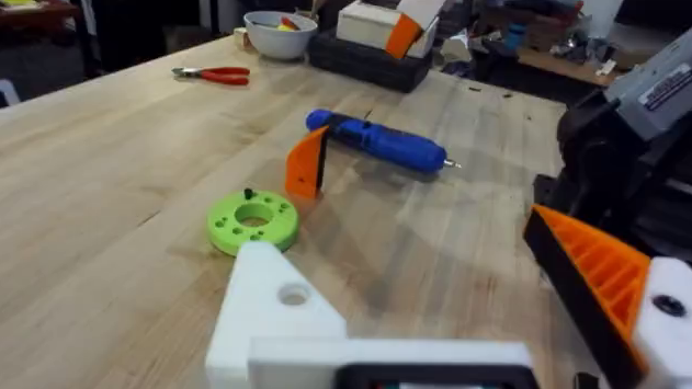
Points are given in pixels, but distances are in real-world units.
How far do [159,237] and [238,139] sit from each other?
212 mm

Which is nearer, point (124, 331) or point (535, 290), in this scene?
point (124, 331)

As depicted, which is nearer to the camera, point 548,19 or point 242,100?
point 242,100

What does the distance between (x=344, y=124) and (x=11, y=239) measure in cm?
38.9

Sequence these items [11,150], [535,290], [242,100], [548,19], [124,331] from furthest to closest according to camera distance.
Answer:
[548,19] > [242,100] > [11,150] > [535,290] > [124,331]

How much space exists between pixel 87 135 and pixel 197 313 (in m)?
0.333

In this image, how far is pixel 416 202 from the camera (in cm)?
49.2

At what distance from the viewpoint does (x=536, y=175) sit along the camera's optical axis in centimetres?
57.6

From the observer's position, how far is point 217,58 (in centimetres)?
80.9

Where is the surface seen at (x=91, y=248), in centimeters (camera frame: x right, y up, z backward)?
(-23.1, -4.9, -36.0)

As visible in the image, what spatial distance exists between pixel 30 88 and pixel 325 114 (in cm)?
280.5

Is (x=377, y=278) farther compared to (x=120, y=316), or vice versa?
(x=377, y=278)

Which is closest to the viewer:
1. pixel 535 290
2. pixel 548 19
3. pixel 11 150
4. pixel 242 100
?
pixel 535 290

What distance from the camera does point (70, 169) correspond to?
0.449m

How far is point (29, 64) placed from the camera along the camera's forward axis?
2811mm

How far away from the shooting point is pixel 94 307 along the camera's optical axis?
0.312 m

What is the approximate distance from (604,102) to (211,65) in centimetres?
66.0

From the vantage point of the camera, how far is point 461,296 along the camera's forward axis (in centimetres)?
37.7

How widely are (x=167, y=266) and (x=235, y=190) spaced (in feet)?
0.429

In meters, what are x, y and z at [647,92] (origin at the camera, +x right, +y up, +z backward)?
(0.279, 0.094, -0.372)

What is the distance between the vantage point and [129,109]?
584 millimetres

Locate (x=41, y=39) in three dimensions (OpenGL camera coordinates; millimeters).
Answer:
(-2487, 1261, -3253)

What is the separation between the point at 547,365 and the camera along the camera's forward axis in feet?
1.074
